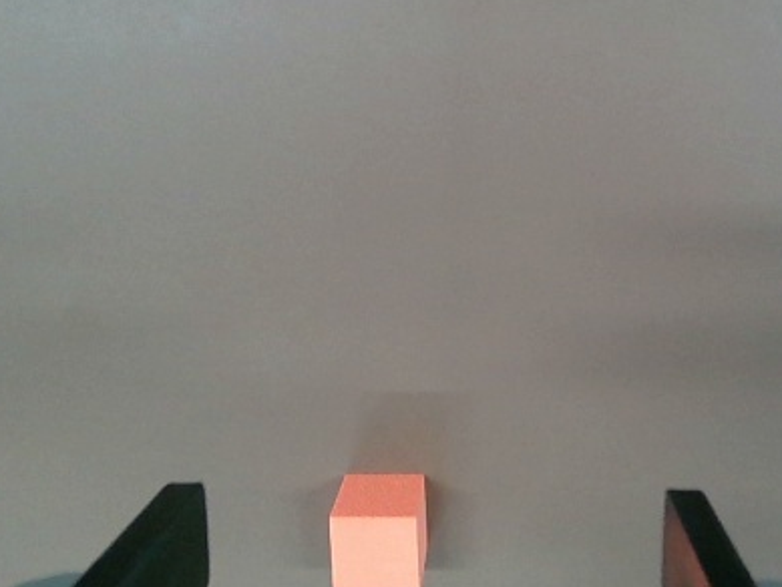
### For 'the gripper does not have the orange block at (378, 513) on its ___ side' to be accurate in the camera view, which word goes in the blank, right or left?
right

### If the camera image were mistakenly flipped horizontally, would the orange block at (378, 513) appear to the left or right of the gripper?
right

